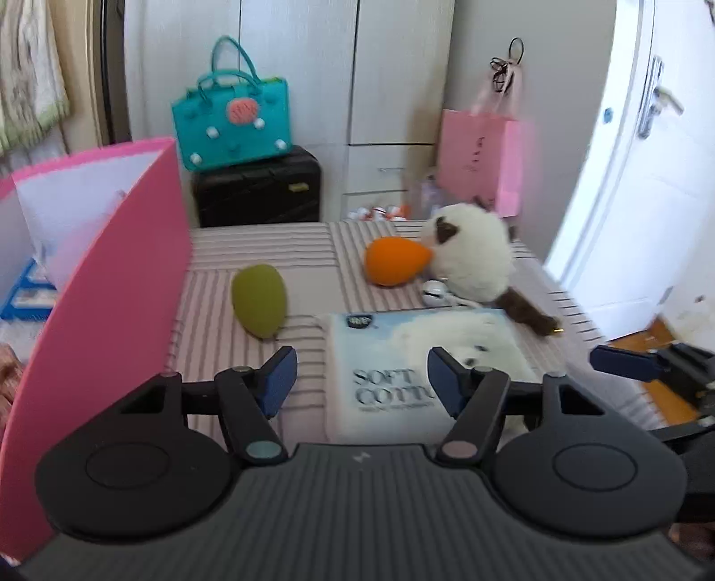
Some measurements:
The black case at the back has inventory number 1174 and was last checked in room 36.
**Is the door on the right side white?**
Yes, the door on the right is white.

**Check whether the pink paper bag at (x=483, y=157) lies at a greater depth than the white fluffy plush at (x=474, y=254). (yes/no)**
Yes

**Would you say the teal bag at (x=233, y=126) or the orange egg-shaped sponge at (x=393, y=265) is farther from the camera?**
The teal bag

**distance from camera to the olive-green egg-shaped sponge at (x=258, y=300), in millimetres?**
Approx. 204mm

**Does the point at (x=112, y=268) fall at a range of less than 60mm from the camera? (yes/no)**
No

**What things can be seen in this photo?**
In view are a pink box, a green rounded object, an orange rounded object, a white fluffy toy, a flat package with printed words, a teal bag, a black case, a pink bag, cabinets, a door and a black gripper.

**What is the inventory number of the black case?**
1174

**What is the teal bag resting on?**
The teal bag is resting on a black case.

